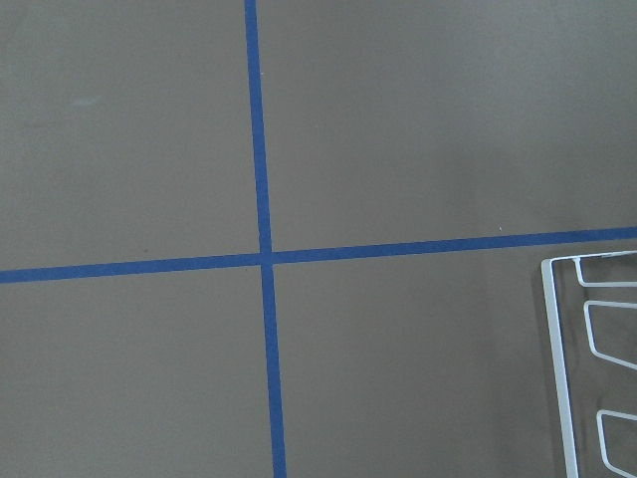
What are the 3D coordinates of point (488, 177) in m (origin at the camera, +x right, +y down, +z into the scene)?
(0.148, -0.055, 0.403)

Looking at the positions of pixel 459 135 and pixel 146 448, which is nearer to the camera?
pixel 146 448

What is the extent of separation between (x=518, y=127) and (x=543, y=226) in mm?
90

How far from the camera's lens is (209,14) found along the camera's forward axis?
1.330 feet

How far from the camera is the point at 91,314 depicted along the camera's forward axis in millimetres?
371

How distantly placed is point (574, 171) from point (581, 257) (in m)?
0.08

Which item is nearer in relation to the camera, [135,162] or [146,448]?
[146,448]

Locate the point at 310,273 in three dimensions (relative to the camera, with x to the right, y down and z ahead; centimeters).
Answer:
(-0.7, 2.7, 38.5)

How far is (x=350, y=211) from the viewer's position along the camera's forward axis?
393 millimetres

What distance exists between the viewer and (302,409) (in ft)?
1.22

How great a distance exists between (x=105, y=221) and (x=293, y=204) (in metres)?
0.15

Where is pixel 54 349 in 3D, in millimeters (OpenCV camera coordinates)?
(-210, 86, 367)

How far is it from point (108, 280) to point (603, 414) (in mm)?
424

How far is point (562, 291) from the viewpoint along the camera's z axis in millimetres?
394

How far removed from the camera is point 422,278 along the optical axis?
1.278 ft

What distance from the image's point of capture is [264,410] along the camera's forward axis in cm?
37.1

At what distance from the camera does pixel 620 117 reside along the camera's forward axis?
416 millimetres

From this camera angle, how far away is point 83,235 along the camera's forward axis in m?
0.38

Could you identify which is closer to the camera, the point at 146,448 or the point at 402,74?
the point at 146,448

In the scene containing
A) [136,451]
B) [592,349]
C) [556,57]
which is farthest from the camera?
[556,57]

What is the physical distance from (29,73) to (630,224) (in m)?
0.54

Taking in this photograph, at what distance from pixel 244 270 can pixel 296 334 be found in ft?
0.22

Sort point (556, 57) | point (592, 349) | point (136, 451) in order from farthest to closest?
1. point (556, 57)
2. point (592, 349)
3. point (136, 451)
